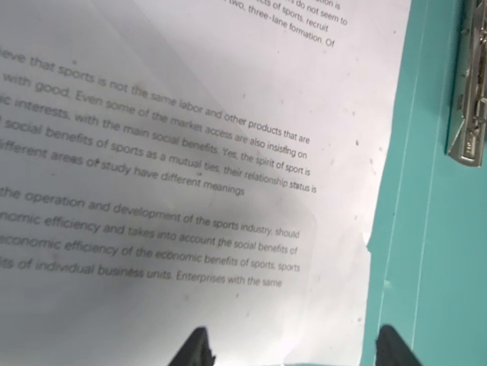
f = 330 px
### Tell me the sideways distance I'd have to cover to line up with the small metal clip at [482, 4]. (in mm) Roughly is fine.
109 mm right

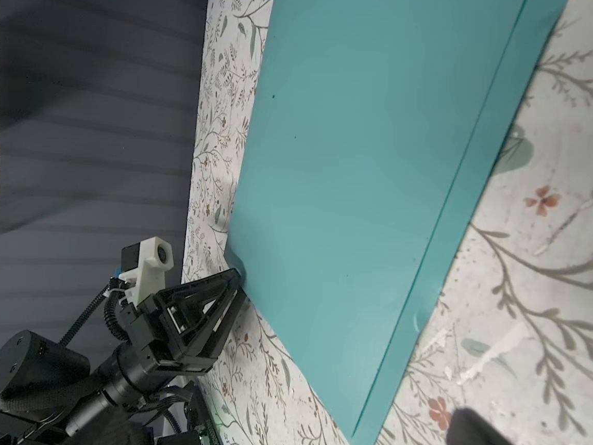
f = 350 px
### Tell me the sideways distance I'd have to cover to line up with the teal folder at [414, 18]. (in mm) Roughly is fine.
71 mm right

